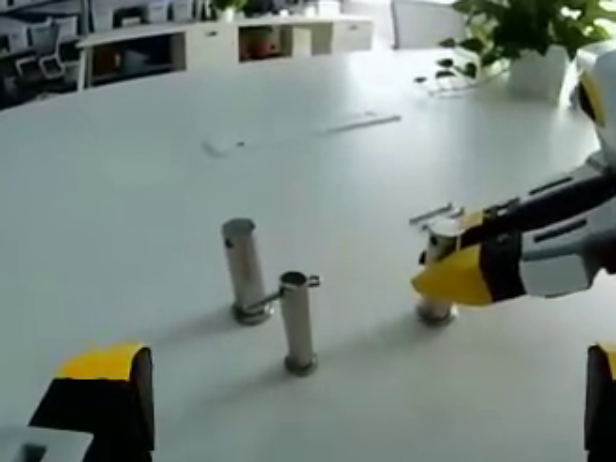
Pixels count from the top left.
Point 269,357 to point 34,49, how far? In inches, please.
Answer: 210.4
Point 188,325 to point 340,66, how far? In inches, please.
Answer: 34.5
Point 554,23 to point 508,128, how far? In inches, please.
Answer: 11.6
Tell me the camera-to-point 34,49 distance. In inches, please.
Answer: 145.8
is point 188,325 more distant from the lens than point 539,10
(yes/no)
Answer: no
